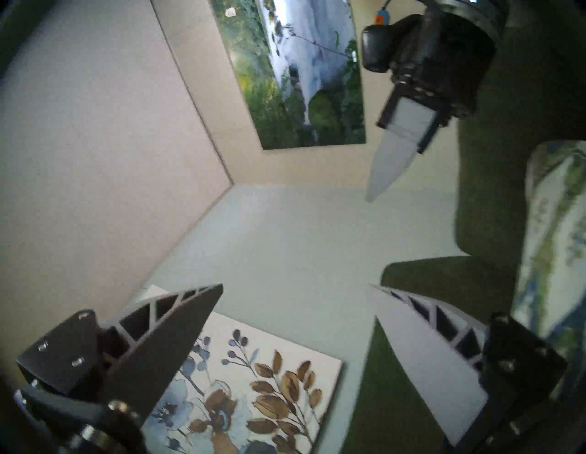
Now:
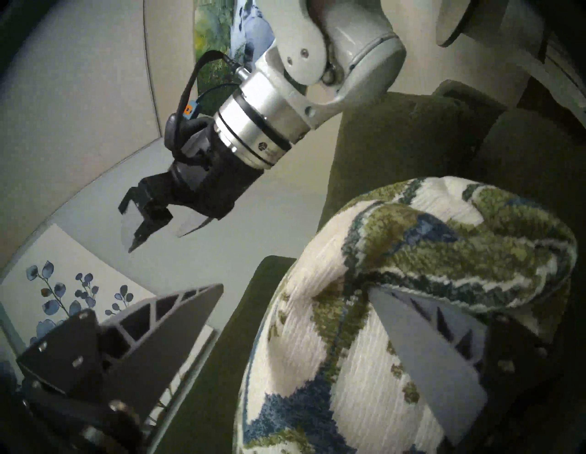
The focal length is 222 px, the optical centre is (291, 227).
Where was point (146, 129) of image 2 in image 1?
[215, 181]
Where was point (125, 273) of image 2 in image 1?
[235, 317]
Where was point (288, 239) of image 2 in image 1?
[392, 246]
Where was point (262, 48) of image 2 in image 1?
[306, 64]
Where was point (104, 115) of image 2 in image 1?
[178, 176]
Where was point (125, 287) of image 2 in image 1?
[237, 331]
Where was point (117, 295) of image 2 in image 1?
[230, 341]
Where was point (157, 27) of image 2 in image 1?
[199, 83]
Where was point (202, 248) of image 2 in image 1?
[304, 276]
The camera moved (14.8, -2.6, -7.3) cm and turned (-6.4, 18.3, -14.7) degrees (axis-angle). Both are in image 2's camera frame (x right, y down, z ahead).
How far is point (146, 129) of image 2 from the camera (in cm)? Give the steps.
Same point in image 1: (215, 181)
Lens distortion: too large to triangulate
Depth: about 173.4 cm
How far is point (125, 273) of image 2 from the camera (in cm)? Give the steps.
Same point in image 1: (235, 317)
Lens distortion: too large to triangulate
Depth: about 103.2 cm
